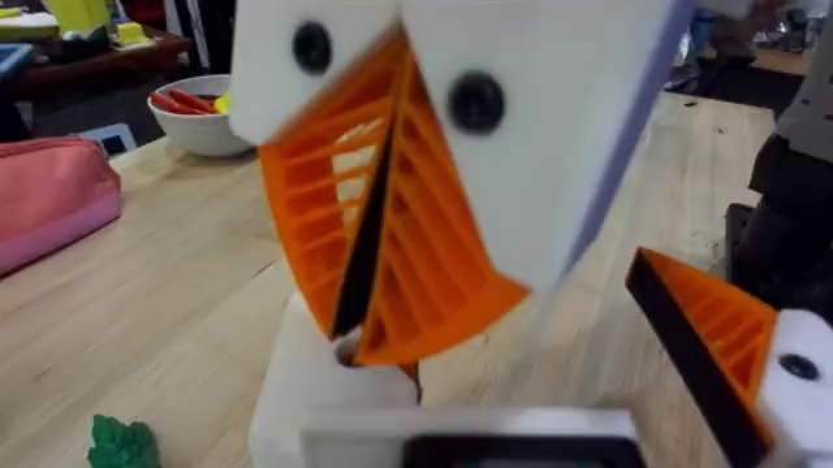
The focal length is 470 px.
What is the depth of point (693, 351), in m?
0.140
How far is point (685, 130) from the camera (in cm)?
72.2
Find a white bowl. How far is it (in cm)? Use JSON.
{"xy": [202, 120], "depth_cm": 54.4}
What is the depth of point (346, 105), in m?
0.121
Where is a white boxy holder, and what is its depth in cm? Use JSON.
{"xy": [311, 390], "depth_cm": 11.6}
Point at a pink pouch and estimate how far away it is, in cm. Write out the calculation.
Position in the image: (51, 195)
Edge pixels: (61, 137), (61, 247)
Size in the image = 247 − 137 = 110 px
True size ≈ 11.2 cm
Depth = focal length × true size / size in the image = 470 × 11.2 / 110 = 47.9 cm
